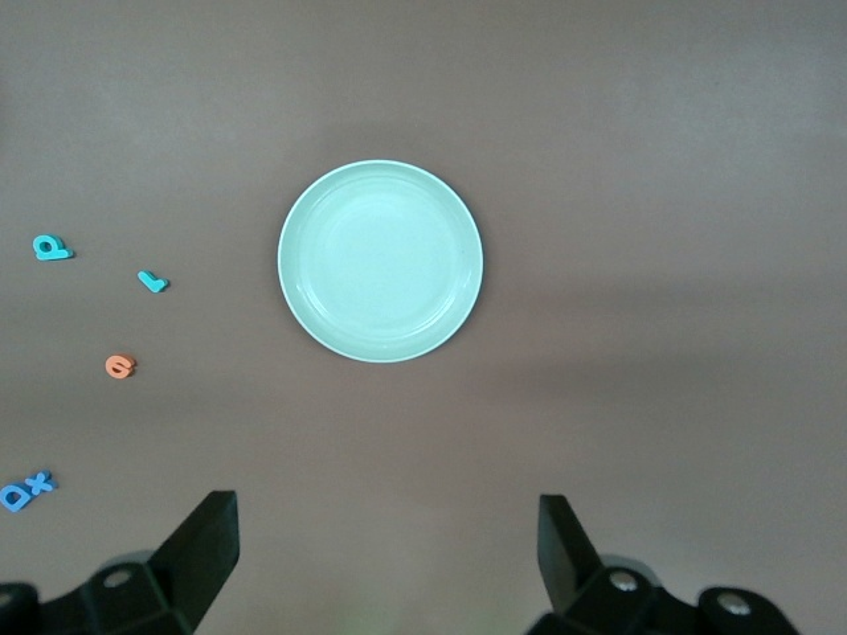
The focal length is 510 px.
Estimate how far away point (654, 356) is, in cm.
54.8
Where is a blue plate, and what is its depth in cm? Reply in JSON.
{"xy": [380, 261], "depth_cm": 51.5}
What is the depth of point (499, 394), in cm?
55.6
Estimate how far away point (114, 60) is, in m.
0.47
